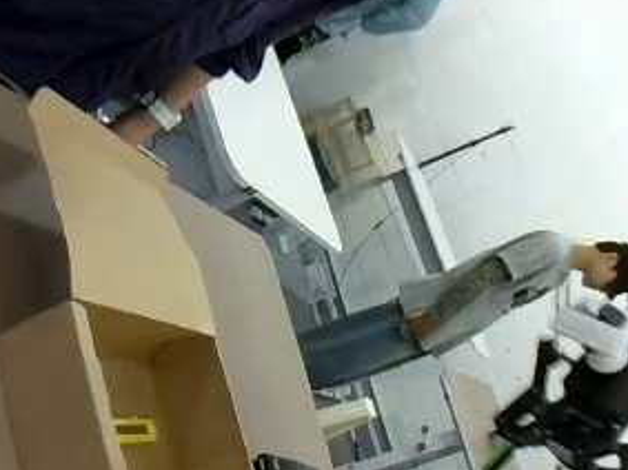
the box near column 74, row 451 depth (from camera): 56.2 centimetres
nearer of the spot at column 98, row 16 and the spot at column 360, row 225: the spot at column 98, row 16
farther of the spot at column 214, row 373 and the spot at column 495, row 349: the spot at column 495, row 349
closer to camera (the spot at column 385, row 41 vs the spot at column 618, row 460): the spot at column 618, row 460
dist the box near column 74, row 451 to the spot at column 385, row 41: 435.3 centimetres
